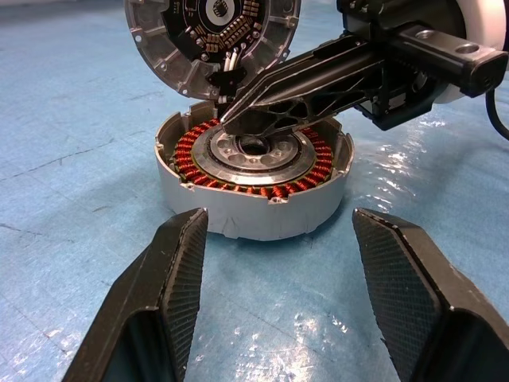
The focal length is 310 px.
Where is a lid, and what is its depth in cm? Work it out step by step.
Location: (186, 39)
Opposite edges: (138, 50), (288, 50)
Size in the image = 288 - 138 = 150 px
True size ~ 8.1 cm
Depth = focal length * true size / size in the image = 310 * 8.1 / 150 = 16.7 cm
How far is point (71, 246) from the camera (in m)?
0.138
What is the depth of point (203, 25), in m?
0.153
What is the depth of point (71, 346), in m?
0.105
